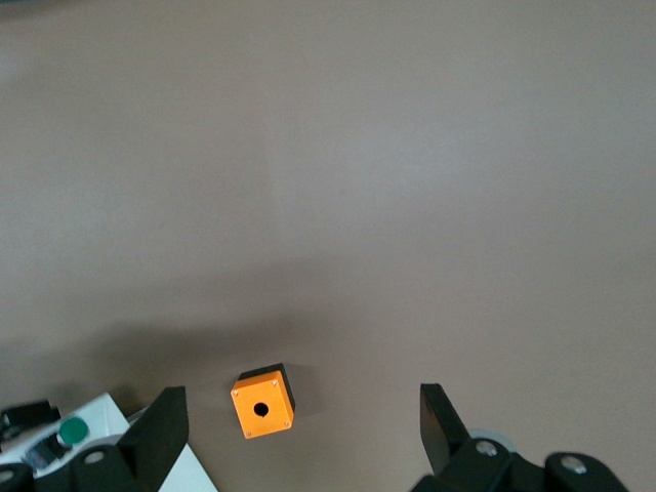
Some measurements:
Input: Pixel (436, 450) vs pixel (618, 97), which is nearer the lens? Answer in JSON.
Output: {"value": "pixel (436, 450)"}
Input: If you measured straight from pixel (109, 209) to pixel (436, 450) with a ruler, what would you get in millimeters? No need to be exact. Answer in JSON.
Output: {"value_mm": 628}
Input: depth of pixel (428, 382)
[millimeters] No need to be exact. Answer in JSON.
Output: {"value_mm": 630}
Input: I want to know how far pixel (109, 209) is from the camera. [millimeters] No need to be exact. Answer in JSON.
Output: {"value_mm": 612}
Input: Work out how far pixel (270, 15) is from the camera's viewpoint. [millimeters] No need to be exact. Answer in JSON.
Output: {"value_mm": 572}
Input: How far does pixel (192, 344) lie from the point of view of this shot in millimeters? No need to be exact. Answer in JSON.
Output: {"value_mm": 634}
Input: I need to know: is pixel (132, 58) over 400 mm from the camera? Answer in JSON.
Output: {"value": true}
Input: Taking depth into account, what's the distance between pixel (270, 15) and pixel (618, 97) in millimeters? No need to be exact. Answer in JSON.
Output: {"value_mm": 520}
